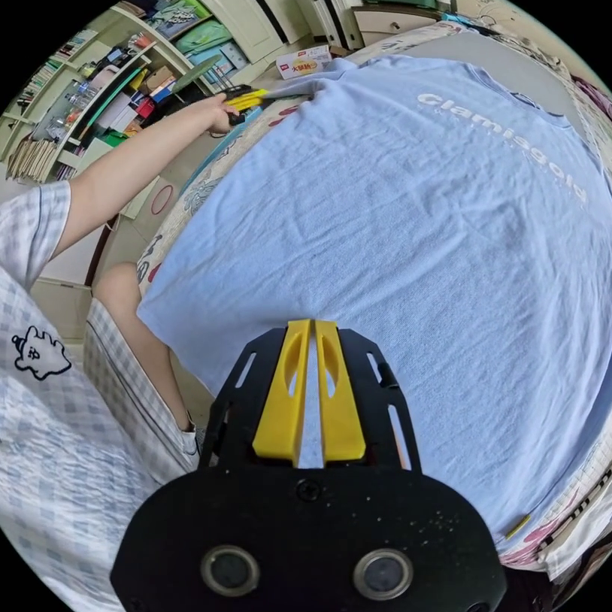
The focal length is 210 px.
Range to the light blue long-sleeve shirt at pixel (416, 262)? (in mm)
185

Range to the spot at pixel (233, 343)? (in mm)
233

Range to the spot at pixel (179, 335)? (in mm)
261

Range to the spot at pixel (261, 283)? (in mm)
233

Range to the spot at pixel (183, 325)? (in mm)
260

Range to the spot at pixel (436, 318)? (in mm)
173

